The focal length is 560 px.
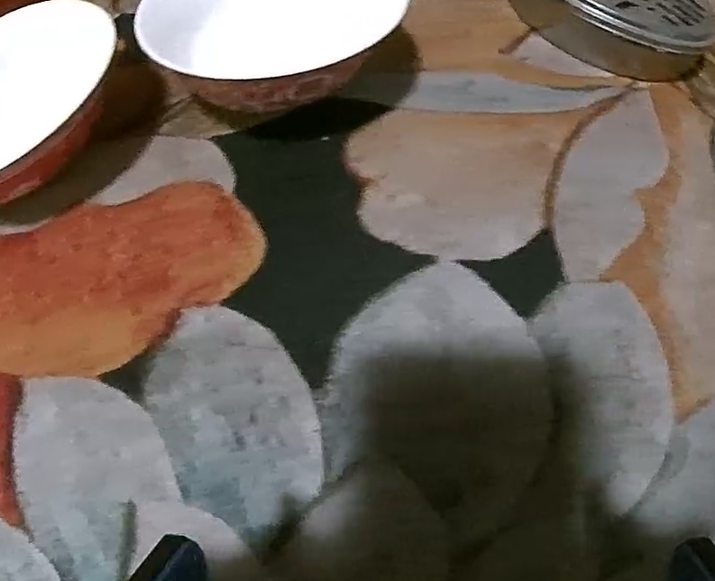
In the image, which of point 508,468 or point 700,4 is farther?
point 700,4

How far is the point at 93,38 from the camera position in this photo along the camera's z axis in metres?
0.21

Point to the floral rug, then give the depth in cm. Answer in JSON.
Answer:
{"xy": [445, 216], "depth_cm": 22.5}

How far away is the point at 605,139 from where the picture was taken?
25.3 centimetres

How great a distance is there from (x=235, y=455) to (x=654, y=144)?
24.8cm

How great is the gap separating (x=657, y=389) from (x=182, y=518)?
18.7 centimetres

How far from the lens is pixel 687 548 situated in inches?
3.39

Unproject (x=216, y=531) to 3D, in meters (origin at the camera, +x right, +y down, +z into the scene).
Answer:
(-0.049, 0.077, 0.169)

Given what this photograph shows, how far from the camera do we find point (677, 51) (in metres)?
0.25

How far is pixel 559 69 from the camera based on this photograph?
0.896 ft

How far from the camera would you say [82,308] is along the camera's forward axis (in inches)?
7.86

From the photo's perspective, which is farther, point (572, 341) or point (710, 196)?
point (710, 196)

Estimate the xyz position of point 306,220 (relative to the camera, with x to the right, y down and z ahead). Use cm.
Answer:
(-2.1, -2.8, 22.0)

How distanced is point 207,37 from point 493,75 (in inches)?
5.55

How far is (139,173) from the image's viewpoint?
22.7cm

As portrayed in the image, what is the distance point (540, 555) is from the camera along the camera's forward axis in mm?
169

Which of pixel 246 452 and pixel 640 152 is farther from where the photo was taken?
pixel 640 152

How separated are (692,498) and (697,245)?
0.398ft
